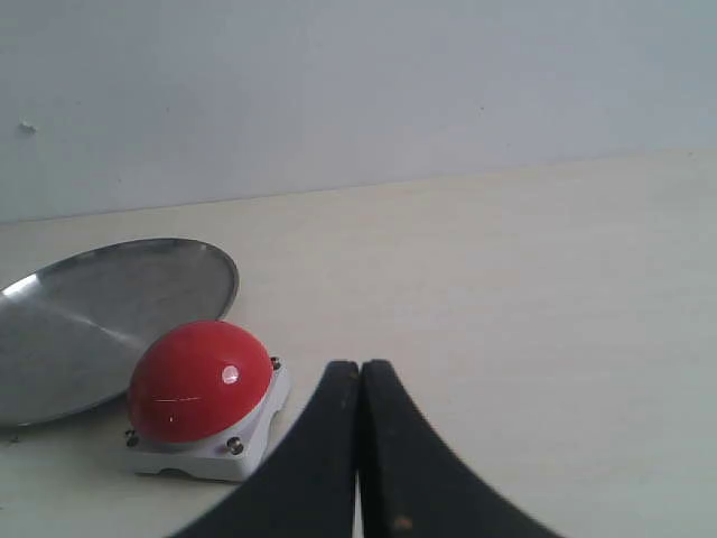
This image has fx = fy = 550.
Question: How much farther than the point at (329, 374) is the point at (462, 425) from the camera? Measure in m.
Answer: 0.234 m

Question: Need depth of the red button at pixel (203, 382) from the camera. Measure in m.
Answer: 0.318 m

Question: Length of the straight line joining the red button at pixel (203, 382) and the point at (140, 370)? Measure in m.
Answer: 0.044 m

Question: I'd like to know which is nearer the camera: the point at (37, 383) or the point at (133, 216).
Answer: The point at (37, 383)

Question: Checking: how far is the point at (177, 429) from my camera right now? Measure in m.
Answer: 0.315 m

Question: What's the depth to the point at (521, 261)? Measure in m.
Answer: 0.482 m

